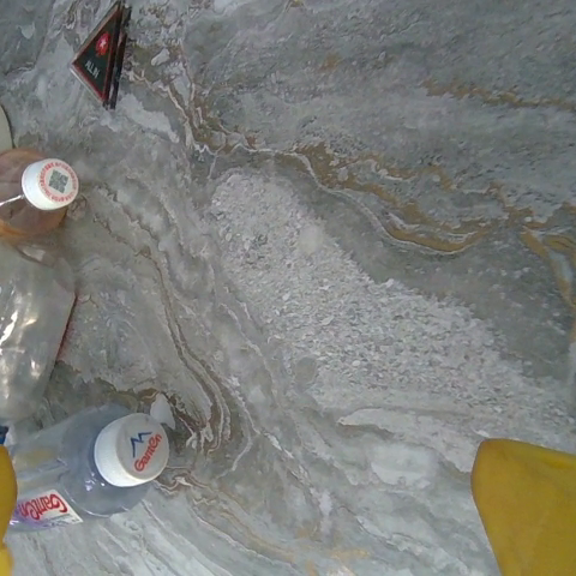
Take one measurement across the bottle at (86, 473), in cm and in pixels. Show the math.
Real span ≈ 4.8 cm
Edges: (75, 416), (95, 517)
Apparent span = √((95 − 75)² + (517 − 416)²) = 103 px
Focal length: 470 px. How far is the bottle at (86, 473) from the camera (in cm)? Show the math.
Distance = focal length × real span / apparent span = 470 × 4.8 / 103 = 21.9 cm
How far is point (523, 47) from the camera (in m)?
0.147
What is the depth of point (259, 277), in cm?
21.3
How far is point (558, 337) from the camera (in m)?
0.136
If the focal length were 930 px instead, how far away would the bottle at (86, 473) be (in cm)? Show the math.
Distance = focal length × real span / apparent span = 930 × 4.8 / 103 = 43.3 cm
